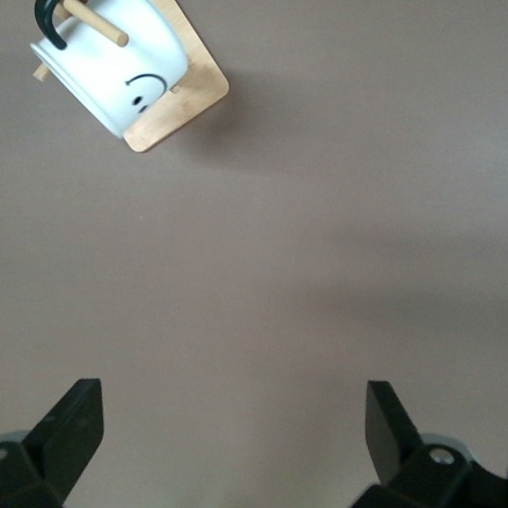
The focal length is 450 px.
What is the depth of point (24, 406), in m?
0.682
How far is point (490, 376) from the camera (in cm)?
64.9
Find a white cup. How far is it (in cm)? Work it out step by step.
Position in the image: (116, 80)
Edge pixels: (73, 94), (159, 11)
Apparent size = √((159 - 73)² + (94 - 11)²) = 120 px
True size ≈ 9.0 cm
Depth = focal length × true size / apparent size = 450 × 9.0 / 120 = 33.8 cm
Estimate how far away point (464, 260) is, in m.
0.629
